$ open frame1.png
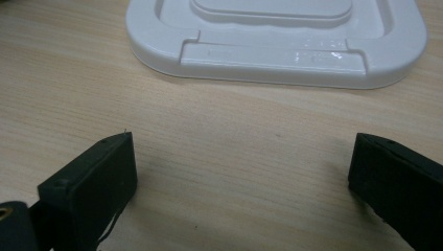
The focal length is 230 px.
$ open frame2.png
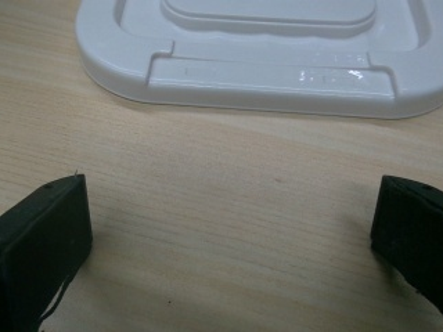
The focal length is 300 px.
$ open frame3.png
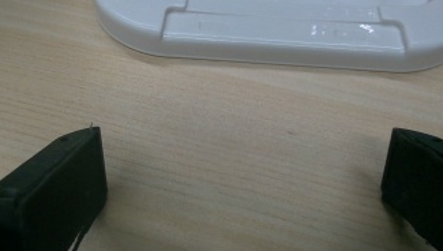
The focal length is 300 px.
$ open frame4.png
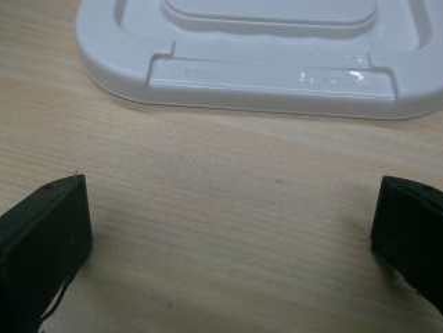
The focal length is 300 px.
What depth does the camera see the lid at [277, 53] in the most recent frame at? 5.1 in.
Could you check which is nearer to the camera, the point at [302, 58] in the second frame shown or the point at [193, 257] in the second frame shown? The point at [193, 257] in the second frame shown.
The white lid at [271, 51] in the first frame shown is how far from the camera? 4.6 in.
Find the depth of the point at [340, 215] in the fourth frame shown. 4.1 in.
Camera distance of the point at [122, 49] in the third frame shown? 4.9 in.
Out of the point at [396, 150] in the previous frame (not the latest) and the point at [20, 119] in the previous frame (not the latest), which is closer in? The point at [396, 150] in the previous frame (not the latest).
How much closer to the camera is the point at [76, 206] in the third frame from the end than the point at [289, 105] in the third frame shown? 1.6 in.
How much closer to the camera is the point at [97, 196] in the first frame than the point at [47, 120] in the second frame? 2.2 in.
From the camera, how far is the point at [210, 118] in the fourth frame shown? 4.7 in.
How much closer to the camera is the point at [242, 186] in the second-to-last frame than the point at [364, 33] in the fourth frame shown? 1.5 in.
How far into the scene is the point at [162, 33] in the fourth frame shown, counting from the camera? 5.2 in.
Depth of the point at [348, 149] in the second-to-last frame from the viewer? 4.2 in.
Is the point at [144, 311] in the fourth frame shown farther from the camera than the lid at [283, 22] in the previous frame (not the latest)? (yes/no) No.
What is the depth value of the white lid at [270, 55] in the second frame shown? 5.0 in.
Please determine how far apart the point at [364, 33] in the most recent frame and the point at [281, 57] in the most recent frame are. 1.7 in.
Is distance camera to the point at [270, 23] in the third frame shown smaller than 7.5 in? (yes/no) Yes.
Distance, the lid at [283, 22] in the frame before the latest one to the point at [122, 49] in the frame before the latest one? 2.7 in.
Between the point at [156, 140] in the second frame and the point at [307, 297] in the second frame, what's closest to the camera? The point at [307, 297] in the second frame.
